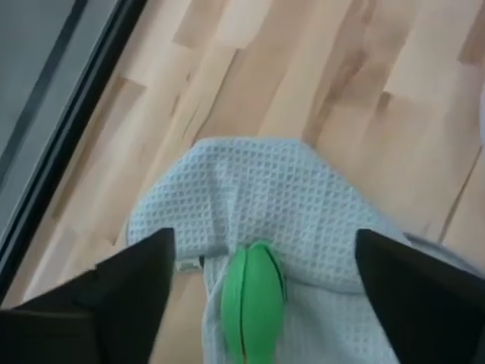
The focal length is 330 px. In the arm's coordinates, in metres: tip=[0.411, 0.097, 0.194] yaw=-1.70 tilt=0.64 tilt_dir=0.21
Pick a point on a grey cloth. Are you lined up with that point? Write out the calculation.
Grey cloth: at (250, 190)
Where the gripper would land if it went straight down: (299, 258)
Error right in the picture ≈ -0.040 m
Error up in the picture ≈ 0.058 m
Picture right, in the arm's axes = (cos(yaw), sin(yaw)) = (cos(-1.70), sin(-1.70)) = (-0.129, -0.992)
Picture up, in the arm's axes = (-sin(yaw), cos(yaw)) = (0.992, -0.129)
Move = error right * picture right + error up * picture up = -0.040 * (-0.129, -0.992) + 0.058 * (0.992, -0.129) = (0.063, 0.032) m
Target = tip + move = (0.411, 0.097) + (0.063, 0.032) = (0.474, 0.129) m
Length of the move = sqrt(0.063^2 + 0.032^2) = 0.071 m
Lined up (within 0.02 m)? 0.071 >= 0.02, so no
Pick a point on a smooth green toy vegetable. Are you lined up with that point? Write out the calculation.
Smooth green toy vegetable: at (252, 303)
Where the gripper would land if it went straight down: (299, 258)
Error right in the picture ≈ -0.036 m
Error up in the picture ≈ -0.034 m
Picture right, in the arm's axes = (cos(yaw), sin(yaw)) = (cos(-1.70), sin(-1.70)) = (-0.129, -0.992)
Picture up, in the arm's axes = (-sin(yaw), cos(yaw)) = (0.992, -0.129)
Move = error right * picture right + error up * picture up = -0.036 * (-0.129, -0.992) + (-0.034) * (0.992, -0.129) = (-0.029, 0.040) m
Target = tip + move = (0.411, 0.097) + (-0.029, 0.040) = (0.382, 0.137) m
Length of the move = sqrt((-0.029)^2 + 0.040^2) = 0.049 m
Lined up (within 0.02 m)? 0.049 >= 0.02, so no
